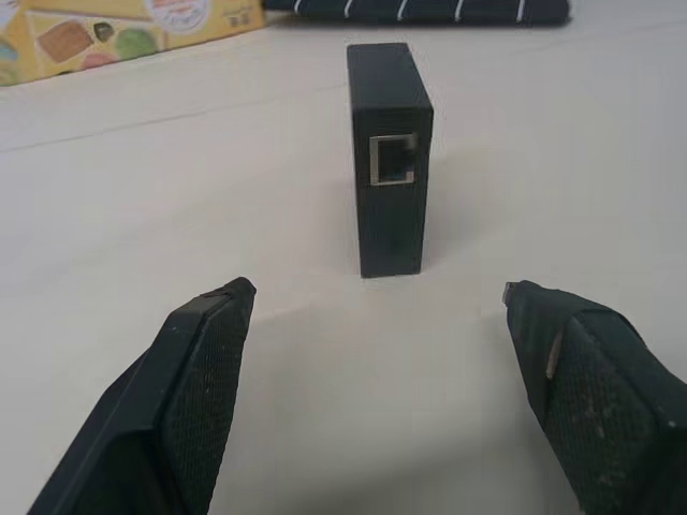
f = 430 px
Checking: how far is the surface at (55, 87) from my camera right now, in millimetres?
roughly 295 mm
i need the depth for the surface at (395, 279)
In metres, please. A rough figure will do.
roughly 0.13 m
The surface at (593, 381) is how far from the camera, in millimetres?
roughly 65 mm
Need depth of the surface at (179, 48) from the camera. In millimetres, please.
roughly 322 mm
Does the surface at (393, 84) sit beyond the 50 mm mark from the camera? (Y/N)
Y
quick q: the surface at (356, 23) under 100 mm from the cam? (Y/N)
N
